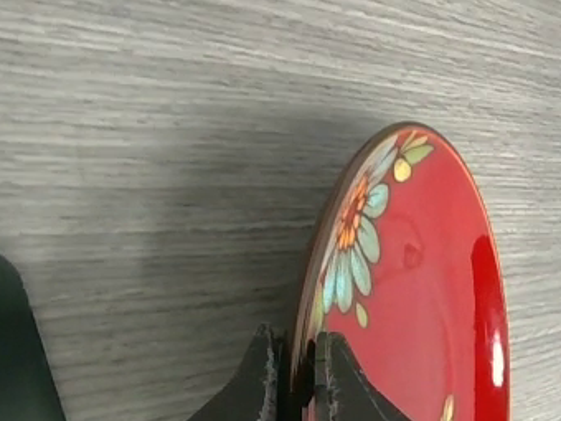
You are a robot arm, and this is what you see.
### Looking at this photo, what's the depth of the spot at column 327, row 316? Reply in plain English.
About 16.1cm.

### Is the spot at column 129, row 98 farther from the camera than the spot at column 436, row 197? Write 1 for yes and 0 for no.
0

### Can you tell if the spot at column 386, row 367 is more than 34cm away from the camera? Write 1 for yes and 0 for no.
0

